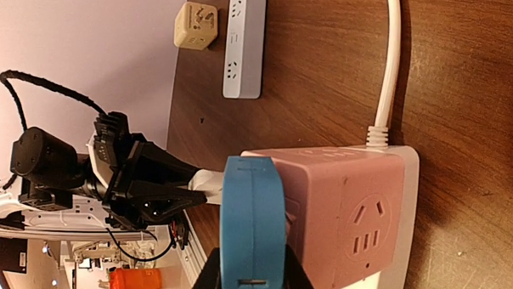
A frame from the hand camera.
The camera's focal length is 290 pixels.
Q1. If a person looks straight into the lens, is the blue plug at [252, 226] on their left side relative to the white power strip at [394, 277]?
A1. no

Q2. If you slide a sheet of paper down over the printed photo from its top edge, which of the white power strip at [394, 277] or the blue plug at [252, 226] gets hidden first?
A2. the blue plug

Q3. Which side of the pink cube socket at [347, 218] do I nudge, right or left, so it ends up closer to the middle of the image?
A3. right

Q4. From the camera's viewpoint, would 'go left of the blue plug at [252, 226]' be a good hint for finding the white power strip at [394, 277]?
A4. no

Q5. If fog creeps into the image from the top edge, which of the pink cube socket at [347, 218] or the white power strip at [394, 277] is swallowed first?
A5. the pink cube socket

Q6. If a grayscale depth render shows close things white and distant things black, which would be whiter, the pink cube socket at [347, 218] or the blue plug at [252, 226]?
A6. the blue plug

